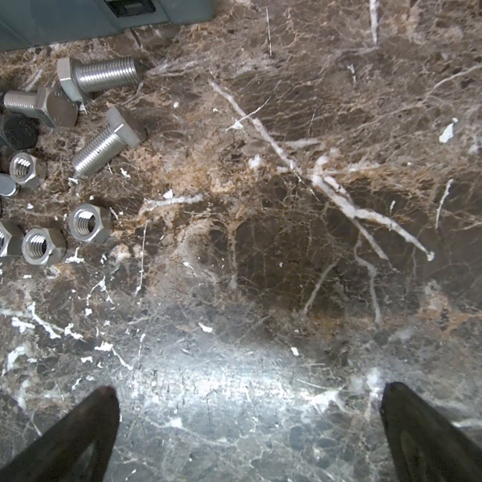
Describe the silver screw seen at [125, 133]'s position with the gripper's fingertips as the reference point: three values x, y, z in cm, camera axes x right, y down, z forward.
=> -7.9, -11.5, 7.7
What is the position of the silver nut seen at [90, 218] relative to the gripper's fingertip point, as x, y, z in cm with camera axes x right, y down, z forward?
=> -11.4, -6.7, 9.9
